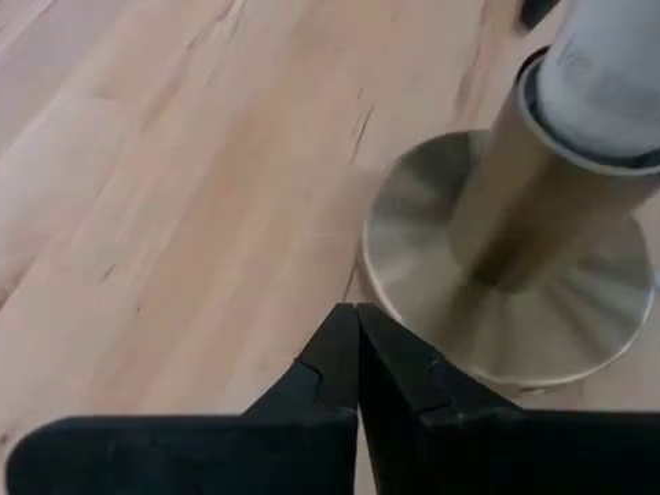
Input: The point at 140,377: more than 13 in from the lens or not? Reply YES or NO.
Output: NO.
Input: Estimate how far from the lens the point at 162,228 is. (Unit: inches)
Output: About 6.6 in.
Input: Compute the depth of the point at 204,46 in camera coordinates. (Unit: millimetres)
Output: About 217 mm.
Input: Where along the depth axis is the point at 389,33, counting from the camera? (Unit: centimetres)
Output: About 22.2 cm.
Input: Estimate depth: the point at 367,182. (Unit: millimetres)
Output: About 180 mm.
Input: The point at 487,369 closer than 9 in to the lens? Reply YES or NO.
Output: YES.
